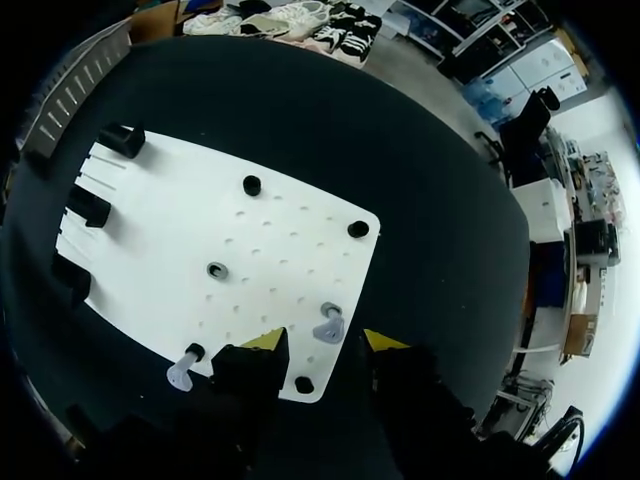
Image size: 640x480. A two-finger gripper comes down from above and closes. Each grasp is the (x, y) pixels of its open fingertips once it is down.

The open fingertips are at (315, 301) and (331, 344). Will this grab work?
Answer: Yes

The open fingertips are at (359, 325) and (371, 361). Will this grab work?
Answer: No

